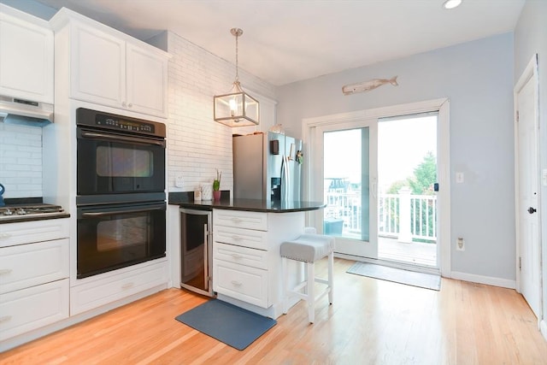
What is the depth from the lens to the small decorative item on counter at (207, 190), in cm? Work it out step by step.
Edge pixels: (207, 182), (207, 200)
True size parallel to the image plane ~ 20.8 cm
Size in the image = 200 - 182 = 18 px
Focal length ~ 260 px
Depth = focal length * true size / size in the image = 260 * 20.8 / 18 = 300.4 cm
